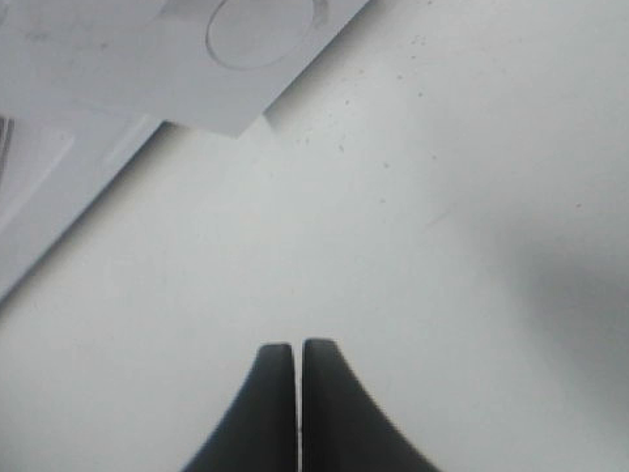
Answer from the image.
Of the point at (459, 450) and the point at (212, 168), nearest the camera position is the point at (459, 450).
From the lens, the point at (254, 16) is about 18.5 centimeters away.
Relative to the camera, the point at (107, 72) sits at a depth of 18.1 centimeters.
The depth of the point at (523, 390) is 17.8 centimeters.
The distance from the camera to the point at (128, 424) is 26.7 centimeters.
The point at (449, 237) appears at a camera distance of 19.7 centimeters.
